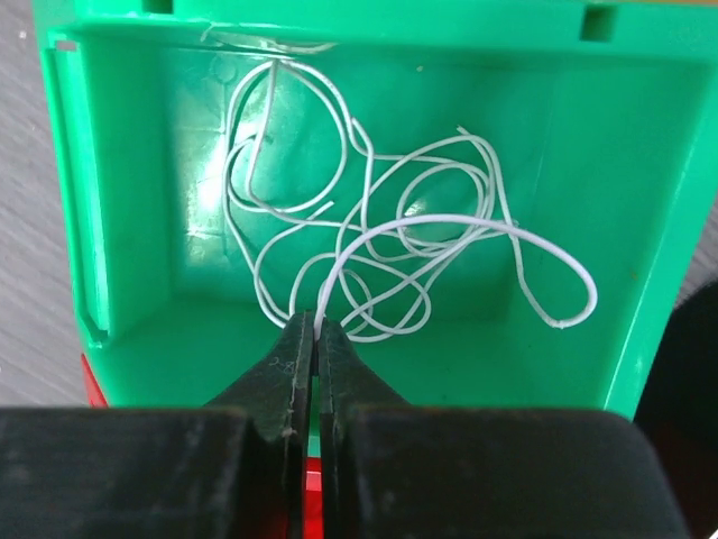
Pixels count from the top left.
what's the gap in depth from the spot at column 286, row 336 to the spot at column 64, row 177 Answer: approximately 2.9 centimeters
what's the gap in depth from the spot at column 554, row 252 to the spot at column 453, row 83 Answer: approximately 3.4 centimeters
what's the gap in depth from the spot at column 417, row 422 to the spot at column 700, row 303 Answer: approximately 16.9 centimeters
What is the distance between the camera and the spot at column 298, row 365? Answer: approximately 10.0 centimeters
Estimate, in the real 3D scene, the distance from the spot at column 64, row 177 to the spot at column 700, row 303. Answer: approximately 24.2 centimeters
